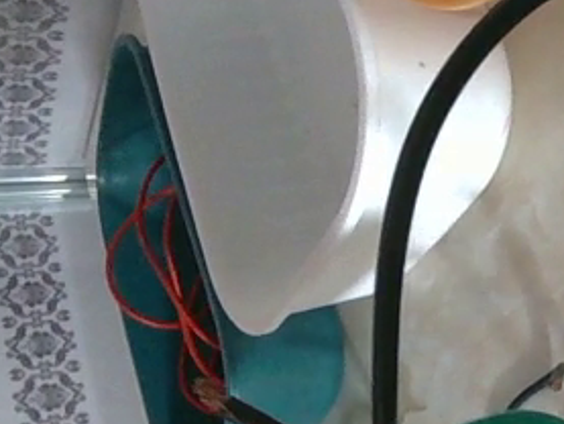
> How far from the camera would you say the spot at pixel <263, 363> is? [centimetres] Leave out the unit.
34.8
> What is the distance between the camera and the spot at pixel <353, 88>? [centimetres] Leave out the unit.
35.5
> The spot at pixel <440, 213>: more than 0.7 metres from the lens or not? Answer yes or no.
No.
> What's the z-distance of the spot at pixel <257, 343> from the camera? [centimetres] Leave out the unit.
34.7
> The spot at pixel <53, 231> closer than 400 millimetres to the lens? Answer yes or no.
No.
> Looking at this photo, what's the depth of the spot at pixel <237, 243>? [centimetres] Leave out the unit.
35.6
